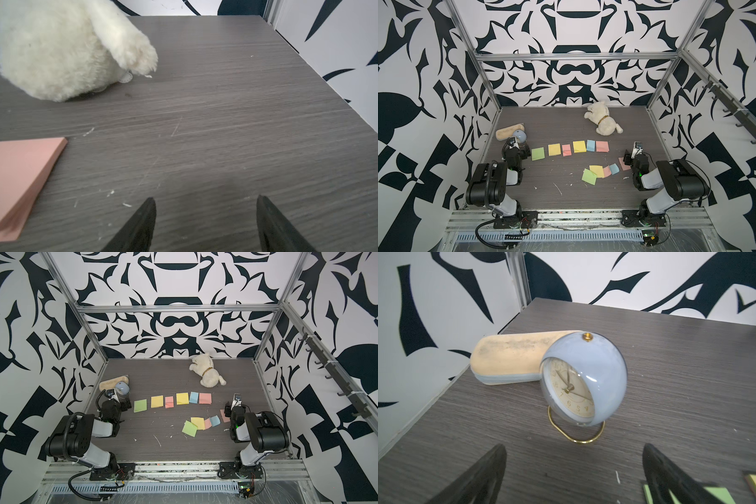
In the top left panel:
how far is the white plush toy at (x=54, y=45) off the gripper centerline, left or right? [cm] Should be 13.2cm to the left.
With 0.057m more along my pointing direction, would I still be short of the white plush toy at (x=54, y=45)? yes
